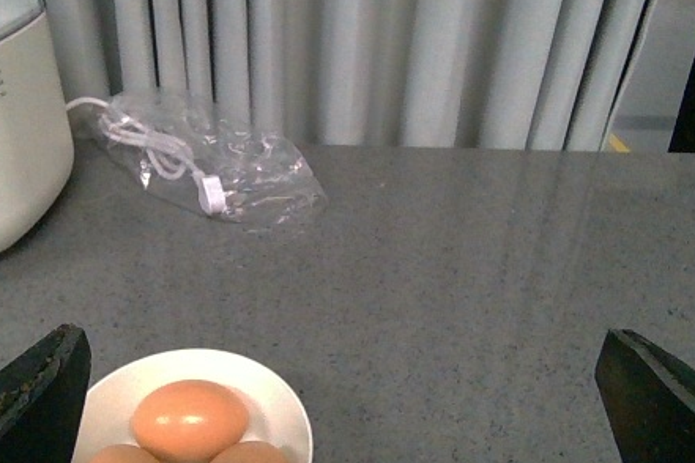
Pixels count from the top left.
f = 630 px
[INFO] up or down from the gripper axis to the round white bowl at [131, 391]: down
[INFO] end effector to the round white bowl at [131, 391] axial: 15.4cm
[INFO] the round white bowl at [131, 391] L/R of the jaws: left
